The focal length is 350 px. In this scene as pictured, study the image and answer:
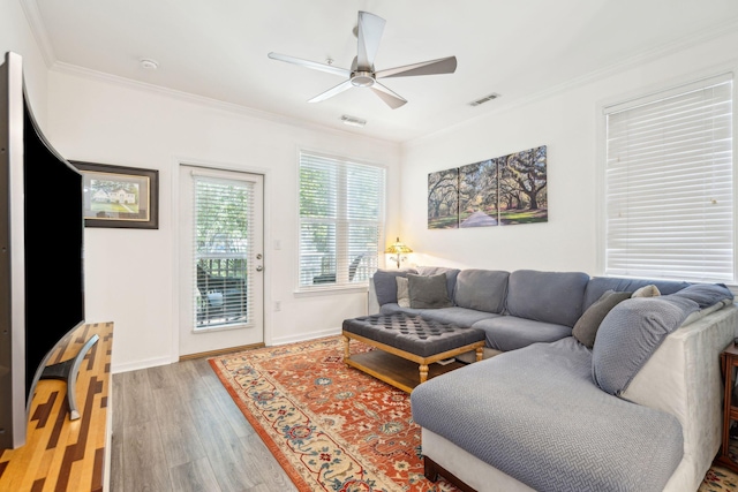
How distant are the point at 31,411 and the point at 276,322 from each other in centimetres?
294

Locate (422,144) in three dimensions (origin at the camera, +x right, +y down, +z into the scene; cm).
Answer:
(74, -140, 488)

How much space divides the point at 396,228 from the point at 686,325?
3.79 meters

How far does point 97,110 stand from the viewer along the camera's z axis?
3115 mm

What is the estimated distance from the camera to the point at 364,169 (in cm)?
489

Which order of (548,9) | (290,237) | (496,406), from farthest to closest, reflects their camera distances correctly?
(290,237)
(548,9)
(496,406)

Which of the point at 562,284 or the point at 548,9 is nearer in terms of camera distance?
the point at 548,9

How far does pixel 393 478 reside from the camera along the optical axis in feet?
5.66

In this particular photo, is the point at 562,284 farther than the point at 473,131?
No

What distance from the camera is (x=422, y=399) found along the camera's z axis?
5.49ft

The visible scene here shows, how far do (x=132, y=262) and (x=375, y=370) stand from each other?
8.00 ft

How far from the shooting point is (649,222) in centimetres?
287

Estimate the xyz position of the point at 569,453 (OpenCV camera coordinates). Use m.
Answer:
(0.67, 0.69, 1.18)

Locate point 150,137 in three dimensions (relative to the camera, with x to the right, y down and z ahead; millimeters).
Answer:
(-2075, -1029, 3359)

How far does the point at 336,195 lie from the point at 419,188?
1180 millimetres

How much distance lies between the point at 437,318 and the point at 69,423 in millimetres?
2825

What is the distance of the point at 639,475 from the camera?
3.61 ft

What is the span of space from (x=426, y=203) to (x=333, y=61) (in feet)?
7.83

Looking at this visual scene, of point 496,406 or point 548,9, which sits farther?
point 548,9

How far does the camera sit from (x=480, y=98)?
11.8 ft

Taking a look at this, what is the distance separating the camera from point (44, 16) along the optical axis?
7.63 ft

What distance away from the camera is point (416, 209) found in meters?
4.97

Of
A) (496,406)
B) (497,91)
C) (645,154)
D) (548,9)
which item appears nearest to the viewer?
(496,406)
